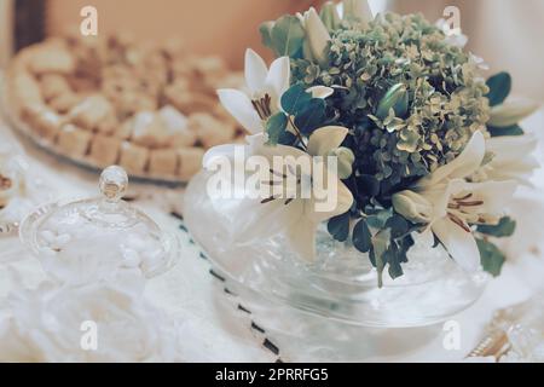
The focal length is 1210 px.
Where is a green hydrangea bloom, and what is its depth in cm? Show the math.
Position in the image: (424, 86)
Edges: (333, 33), (458, 154)
Size in the image = √((458 - 333)² + (154 - 33)²) = 174 px
Actual size ≈ 16.6 cm
Distance from the camera = focal length · actual size / size in the image = 1210 · 16.6 / 174 = 115.4 cm
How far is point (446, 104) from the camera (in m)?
1.154
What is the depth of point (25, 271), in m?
1.224
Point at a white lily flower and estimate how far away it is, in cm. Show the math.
Position in the image: (458, 202)
Edges: (446, 249), (480, 132)
Size in the image = √((480 - 446)² + (249 - 132)²) = 122 px
Actual size ≈ 11.6 cm
Distance from the camera = focal length · actual size / size in the image = 1210 · 11.6 / 122 = 115.0 cm
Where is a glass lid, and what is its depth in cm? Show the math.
Position in the image: (98, 236)
Edges: (21, 234), (177, 240)
Size in the image = √((177 - 21)² + (240 - 234)²) = 156 px
Actual size ≈ 15.2 cm
Distance from the camera = focal length · actual size / size in the image = 1210 · 15.2 / 156 = 117.9 cm
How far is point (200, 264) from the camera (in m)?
1.309
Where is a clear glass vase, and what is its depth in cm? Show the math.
Position in the image: (329, 271)
Edges: (191, 232), (469, 305)
Size in the image = √((469 - 191)² + (305 - 232)²) = 287 px
Actual size ≈ 29.6 cm
Distance from the camera = focal length · actual size / size in the image = 1210 · 29.6 / 287 = 124.8 cm
